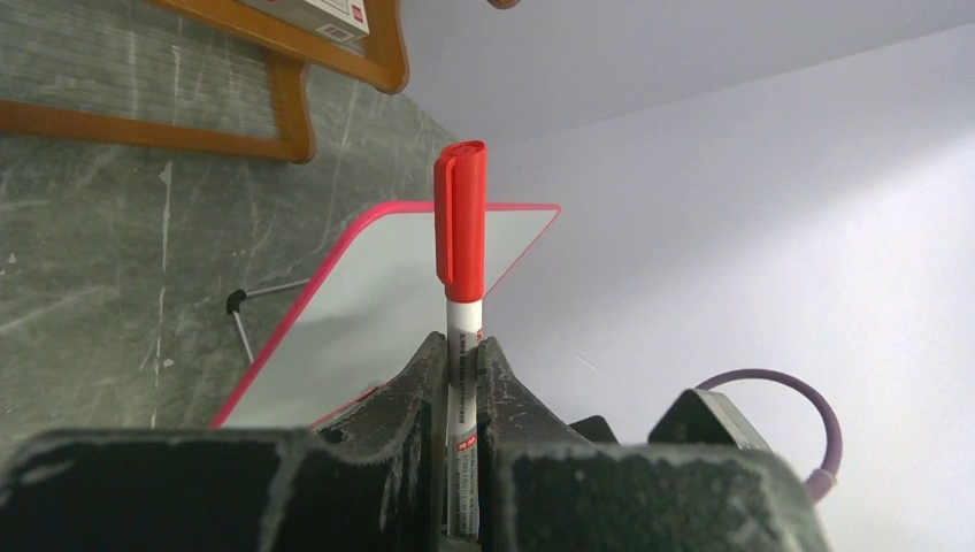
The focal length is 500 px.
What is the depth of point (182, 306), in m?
0.43
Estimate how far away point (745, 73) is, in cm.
82.5
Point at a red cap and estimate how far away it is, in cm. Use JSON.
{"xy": [458, 167], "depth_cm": 12.0}
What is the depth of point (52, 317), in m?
0.34
